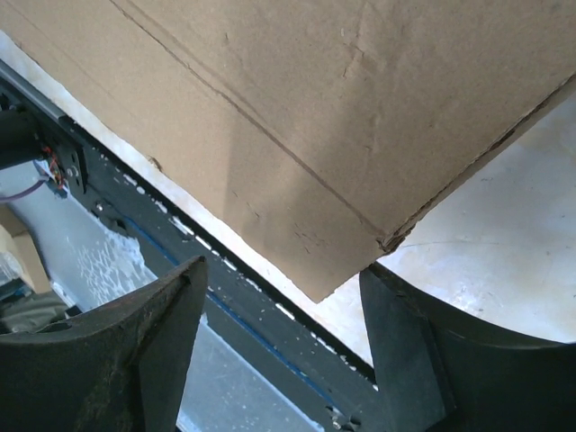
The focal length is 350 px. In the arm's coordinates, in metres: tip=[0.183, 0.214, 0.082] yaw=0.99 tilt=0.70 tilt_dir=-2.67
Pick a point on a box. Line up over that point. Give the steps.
Box: pixel (319, 121)
Going straight down, the gripper lands at: (282, 263)
Error right in the picture ≈ 0.015 m
Error up in the picture ≈ 0.064 m
Picture right, in the arm's axes = (cos(yaw), sin(yaw)) = (cos(0.99), sin(0.99)) = (0.549, 0.836)
Picture up, in the arm's axes = (-sin(yaw), cos(yaw)) = (-0.836, 0.549)
Move = error right × picture right + error up × picture up = 0.015 × (0.549, 0.836) + 0.064 × (-0.836, 0.549) = (-0.045, 0.048) m
Target = tip + move = (0.183, 0.214) + (-0.045, 0.048) = (0.138, 0.262) m
Distance to move = √((-0.045)² + 0.048²) = 0.066 m
Lined up before moving (within 0.02 m)? 0.066 ≥ 0.02, so no
